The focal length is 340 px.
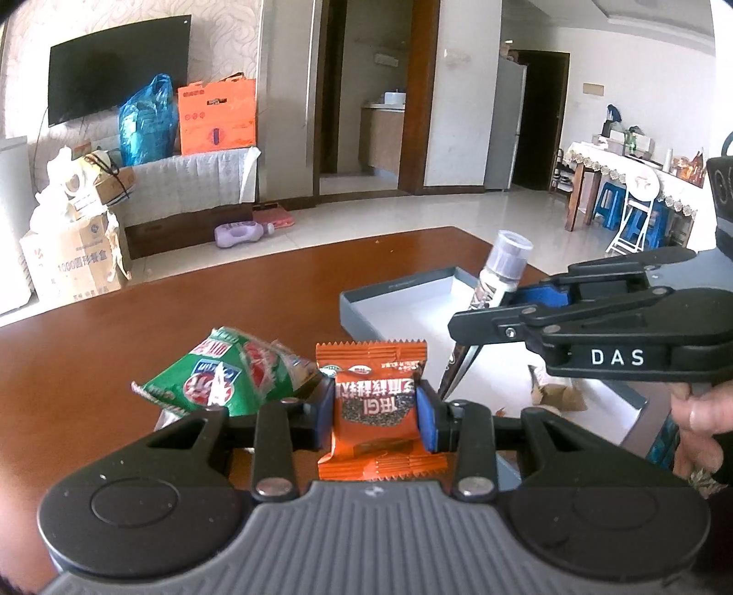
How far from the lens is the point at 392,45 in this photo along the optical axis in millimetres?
3160

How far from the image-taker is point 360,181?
10.542ft

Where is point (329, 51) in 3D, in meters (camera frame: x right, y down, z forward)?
(-0.467, -2.729, 2.911)

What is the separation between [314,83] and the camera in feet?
6.293

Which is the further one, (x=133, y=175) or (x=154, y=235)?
(x=154, y=235)

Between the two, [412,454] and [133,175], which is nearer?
[412,454]

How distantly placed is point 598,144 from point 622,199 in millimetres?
974

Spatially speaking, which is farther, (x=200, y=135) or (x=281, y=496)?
(x=200, y=135)

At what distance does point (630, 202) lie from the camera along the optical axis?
1.967m

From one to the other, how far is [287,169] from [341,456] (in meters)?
2.338

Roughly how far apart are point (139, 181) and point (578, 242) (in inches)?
119.23

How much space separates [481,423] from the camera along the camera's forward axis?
0.086m

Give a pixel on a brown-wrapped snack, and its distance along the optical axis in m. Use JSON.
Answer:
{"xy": [557, 393], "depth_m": 0.273}

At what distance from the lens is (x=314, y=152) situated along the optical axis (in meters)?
2.197

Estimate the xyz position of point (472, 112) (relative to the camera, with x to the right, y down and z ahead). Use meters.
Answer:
(0.969, -1.851, 2.803)

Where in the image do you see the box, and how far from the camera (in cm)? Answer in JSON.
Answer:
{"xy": [412, 311], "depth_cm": 41.7}

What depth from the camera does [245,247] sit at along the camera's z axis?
5.559ft

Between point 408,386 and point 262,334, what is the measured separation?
0.265 metres

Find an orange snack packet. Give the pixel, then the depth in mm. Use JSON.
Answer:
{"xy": [375, 407], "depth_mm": 134}

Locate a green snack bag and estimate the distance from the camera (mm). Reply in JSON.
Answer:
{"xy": [220, 378], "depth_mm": 212}

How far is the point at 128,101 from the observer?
1.207 m
